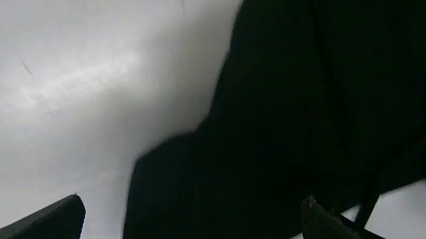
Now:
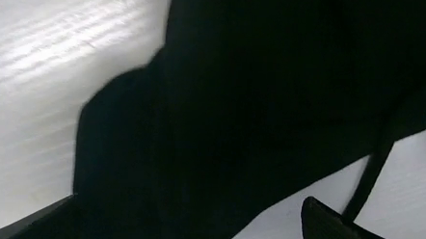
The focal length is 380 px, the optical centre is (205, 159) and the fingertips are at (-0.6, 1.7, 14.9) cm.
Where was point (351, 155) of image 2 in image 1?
[344, 205]
